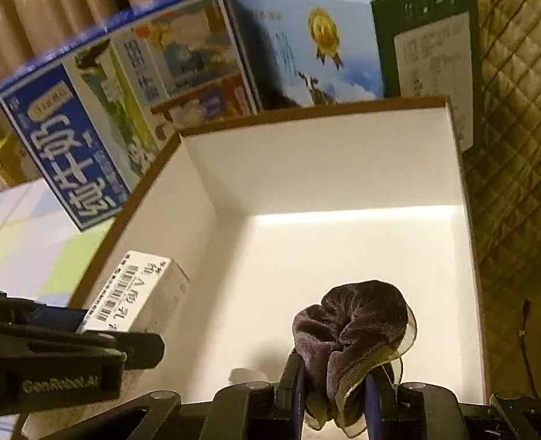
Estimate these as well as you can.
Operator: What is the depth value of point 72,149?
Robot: The depth is 47.8 centimetres.
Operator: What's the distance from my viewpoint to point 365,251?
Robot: Somewhere near 37.8 centimetres.
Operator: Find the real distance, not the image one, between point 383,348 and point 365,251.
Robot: They're about 26.3 centimetres apart.
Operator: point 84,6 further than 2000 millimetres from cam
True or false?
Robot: false
